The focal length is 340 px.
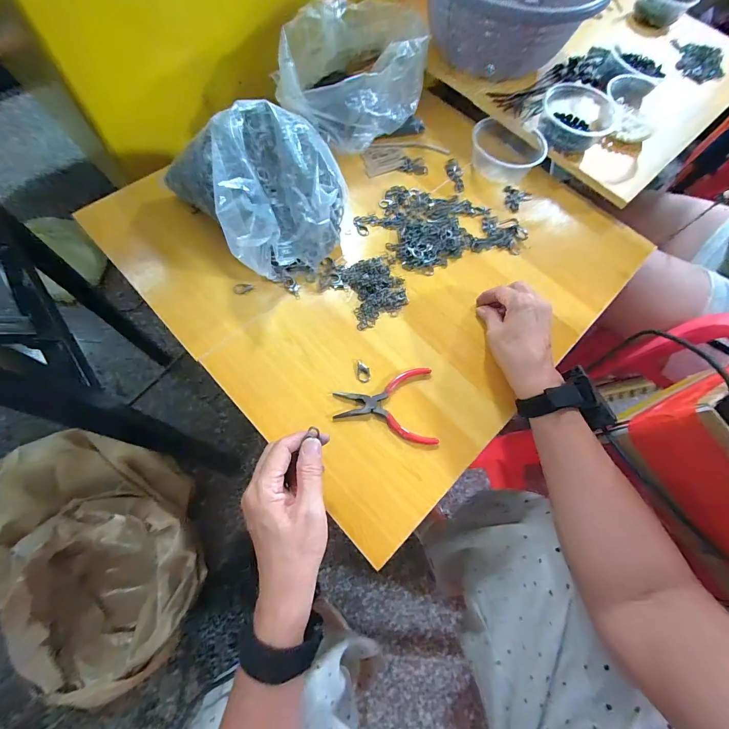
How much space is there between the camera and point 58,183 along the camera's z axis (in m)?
1.229

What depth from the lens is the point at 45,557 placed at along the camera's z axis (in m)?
0.598

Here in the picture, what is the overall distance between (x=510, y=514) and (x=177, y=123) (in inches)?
31.28

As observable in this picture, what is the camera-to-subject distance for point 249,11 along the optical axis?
23.50 inches

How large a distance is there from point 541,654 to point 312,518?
30.9 cm

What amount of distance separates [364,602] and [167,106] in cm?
100.0

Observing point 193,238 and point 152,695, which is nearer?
point 193,238

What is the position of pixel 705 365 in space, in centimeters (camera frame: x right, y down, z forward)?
(54.3, 0.1, 54.5)

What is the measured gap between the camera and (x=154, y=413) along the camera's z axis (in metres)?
0.864

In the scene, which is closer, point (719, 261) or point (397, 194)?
point (397, 194)

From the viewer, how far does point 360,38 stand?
1.716 feet

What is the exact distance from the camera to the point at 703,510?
0.951ft

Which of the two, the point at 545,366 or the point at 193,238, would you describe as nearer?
the point at 545,366

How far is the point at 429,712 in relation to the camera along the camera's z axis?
678 mm

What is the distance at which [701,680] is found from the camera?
22.8 cm

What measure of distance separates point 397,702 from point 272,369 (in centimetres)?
74.1

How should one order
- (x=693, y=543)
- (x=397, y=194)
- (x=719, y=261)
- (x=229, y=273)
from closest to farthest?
(x=693, y=543) < (x=229, y=273) < (x=397, y=194) < (x=719, y=261)

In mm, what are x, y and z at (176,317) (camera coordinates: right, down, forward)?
(-224, -56, 407)

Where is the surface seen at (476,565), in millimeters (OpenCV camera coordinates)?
(164, 295, 501)

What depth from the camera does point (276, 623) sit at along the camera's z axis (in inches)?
9.51

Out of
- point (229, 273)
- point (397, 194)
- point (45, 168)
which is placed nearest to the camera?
point (229, 273)

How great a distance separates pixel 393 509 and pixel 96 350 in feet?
2.973

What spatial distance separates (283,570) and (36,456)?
72.2cm
